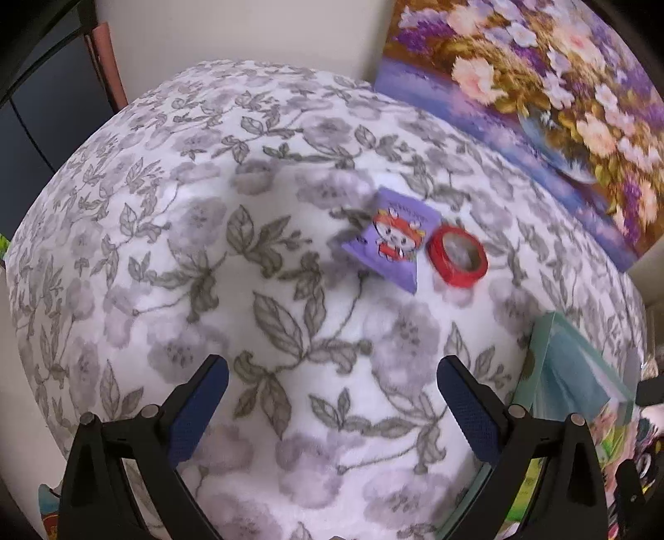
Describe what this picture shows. A gripper reaches over a floral cloth with a small purple packet and a red roll of tape on it, near a teal container and a painting of flowers.
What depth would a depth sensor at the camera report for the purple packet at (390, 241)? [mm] About 176 mm.
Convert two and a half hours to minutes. Two and a half hours is 150 minutes.
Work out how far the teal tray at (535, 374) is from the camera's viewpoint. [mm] It's roughly 150 mm from the lens.
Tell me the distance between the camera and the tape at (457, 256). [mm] 213 mm from the camera.
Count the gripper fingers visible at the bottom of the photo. Two fingers.
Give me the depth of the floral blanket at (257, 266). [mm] The floral blanket at (257, 266) sits about 196 mm away.
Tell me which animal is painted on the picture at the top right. The painting shows a bouquet of flowers, not an animal.
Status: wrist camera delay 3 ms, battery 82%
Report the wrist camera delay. The wrist camera delay is 3 ms.
